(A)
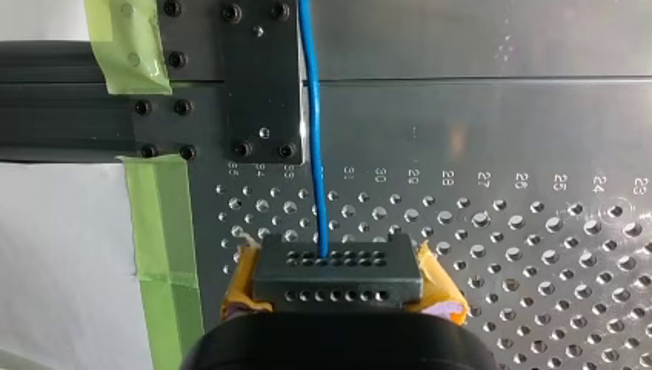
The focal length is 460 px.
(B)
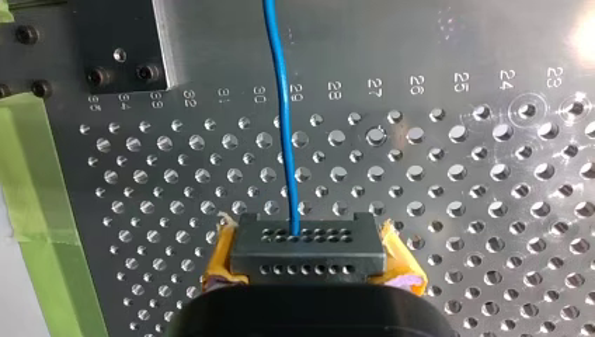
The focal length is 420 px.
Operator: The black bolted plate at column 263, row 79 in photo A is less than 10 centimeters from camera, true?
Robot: Nope.
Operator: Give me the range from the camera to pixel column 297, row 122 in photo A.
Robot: Looks like 28.5 centimeters.
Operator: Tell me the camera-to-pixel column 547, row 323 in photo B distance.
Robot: Maybe 23.3 centimeters.
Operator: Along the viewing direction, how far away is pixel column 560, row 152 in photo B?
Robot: Depth: 20.2 centimeters.
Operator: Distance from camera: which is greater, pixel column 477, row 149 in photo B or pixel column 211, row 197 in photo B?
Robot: Pixel column 211, row 197 in photo B is the farther one.
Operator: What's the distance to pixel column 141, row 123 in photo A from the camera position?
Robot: Looks like 31.8 centimeters.
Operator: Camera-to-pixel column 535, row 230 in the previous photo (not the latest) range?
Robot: 27.0 centimeters from the camera.
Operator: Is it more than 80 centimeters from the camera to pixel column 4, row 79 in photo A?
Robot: Nope.
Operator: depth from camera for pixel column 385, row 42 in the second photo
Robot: Around 20.2 centimeters.
